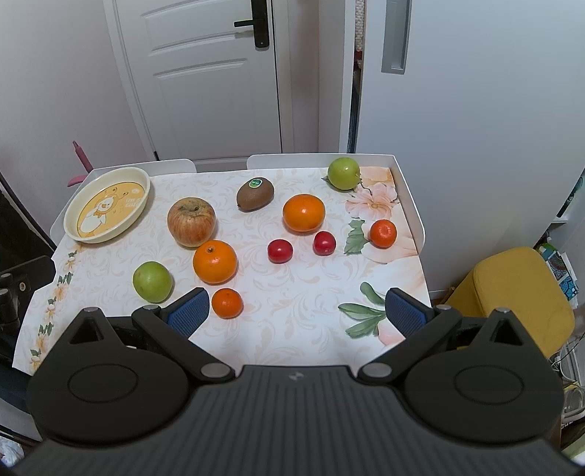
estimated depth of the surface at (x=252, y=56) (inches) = 40.9
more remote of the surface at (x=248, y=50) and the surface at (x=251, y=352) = surface at (x=248, y=50)
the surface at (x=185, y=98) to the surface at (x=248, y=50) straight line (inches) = 16.3
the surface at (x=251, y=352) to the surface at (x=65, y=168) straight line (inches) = 42.6
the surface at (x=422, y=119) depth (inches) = 18.8
